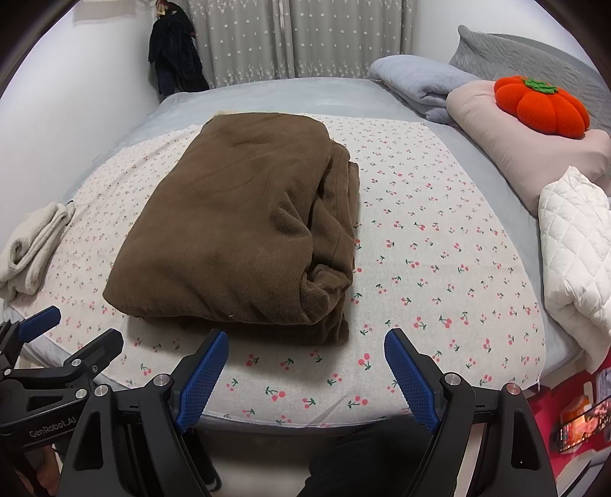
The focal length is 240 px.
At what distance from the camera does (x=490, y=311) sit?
0.754 feet

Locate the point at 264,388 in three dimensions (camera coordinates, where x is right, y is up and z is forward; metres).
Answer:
(-0.039, -0.116, 0.201)

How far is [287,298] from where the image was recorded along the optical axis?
178mm

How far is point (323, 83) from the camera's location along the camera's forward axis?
94.1 centimetres

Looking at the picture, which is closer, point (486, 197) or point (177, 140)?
point (486, 197)

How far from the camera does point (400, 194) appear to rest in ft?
1.185

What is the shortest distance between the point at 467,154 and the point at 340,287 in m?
0.581

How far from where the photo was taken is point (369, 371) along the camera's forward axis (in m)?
0.206

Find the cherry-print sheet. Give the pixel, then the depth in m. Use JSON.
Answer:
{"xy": [432, 252], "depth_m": 0.287}

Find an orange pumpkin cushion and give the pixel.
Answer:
[540, 105]

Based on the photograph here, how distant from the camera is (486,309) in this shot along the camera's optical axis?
23.2 cm

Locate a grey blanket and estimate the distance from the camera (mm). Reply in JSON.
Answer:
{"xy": [420, 82], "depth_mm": 593}

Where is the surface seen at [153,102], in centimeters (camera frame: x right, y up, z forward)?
(-145.5, 156.1, 147.7)

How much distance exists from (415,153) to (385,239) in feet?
0.960

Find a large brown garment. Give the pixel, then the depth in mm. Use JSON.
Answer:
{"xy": [237, 226], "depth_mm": 218}

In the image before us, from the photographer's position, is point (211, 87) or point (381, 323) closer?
point (381, 323)

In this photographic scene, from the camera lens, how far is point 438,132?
0.540 m

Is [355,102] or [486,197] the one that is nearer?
[486,197]

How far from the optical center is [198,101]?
907 millimetres

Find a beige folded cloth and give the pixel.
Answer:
(30,249)

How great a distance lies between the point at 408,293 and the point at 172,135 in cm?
79.6

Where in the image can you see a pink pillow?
[535, 153]

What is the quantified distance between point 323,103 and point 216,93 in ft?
2.363
